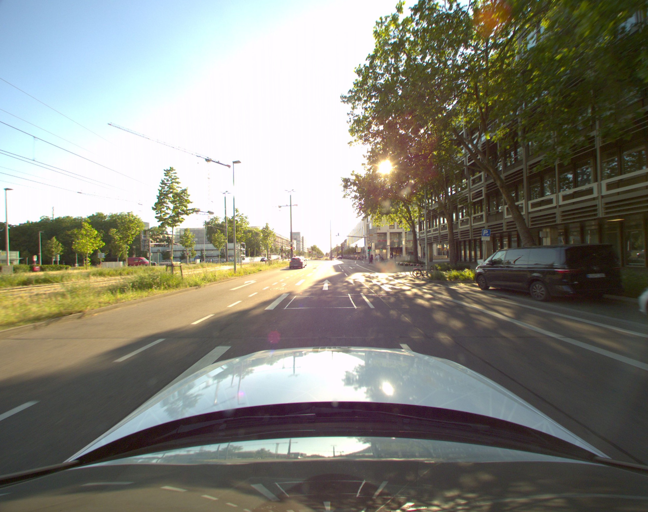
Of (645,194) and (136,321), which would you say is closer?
(136,321)

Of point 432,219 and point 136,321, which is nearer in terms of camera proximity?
point 136,321

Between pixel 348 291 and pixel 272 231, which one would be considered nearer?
pixel 348 291

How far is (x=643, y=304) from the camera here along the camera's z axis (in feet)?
18.5

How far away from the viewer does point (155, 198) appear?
1190 centimetres

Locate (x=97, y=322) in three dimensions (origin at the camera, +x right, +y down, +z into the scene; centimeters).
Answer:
(-556, 162, 583)

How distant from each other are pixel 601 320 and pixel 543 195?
696 inches

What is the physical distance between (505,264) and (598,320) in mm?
4262

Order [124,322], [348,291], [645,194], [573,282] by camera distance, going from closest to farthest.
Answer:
[124,322]
[573,282]
[348,291]
[645,194]

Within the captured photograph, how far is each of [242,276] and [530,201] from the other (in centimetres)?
2271

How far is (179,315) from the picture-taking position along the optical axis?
643 centimetres

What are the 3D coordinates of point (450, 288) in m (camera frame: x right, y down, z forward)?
(5.92, 1.64, 11.78)

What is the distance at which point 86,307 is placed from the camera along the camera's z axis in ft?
20.9

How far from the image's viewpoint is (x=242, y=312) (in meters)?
6.78

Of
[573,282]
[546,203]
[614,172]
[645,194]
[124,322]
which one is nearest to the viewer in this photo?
[124,322]

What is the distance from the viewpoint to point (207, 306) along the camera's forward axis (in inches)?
300

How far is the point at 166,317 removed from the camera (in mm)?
6185

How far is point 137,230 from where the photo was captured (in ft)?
77.3

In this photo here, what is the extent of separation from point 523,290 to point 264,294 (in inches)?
392

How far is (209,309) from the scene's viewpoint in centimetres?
717

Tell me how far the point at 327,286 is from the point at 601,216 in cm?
1618

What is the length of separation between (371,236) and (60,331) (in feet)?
148

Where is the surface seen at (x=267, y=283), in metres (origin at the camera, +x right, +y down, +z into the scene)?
(-3.56, 1.65, 14.10)
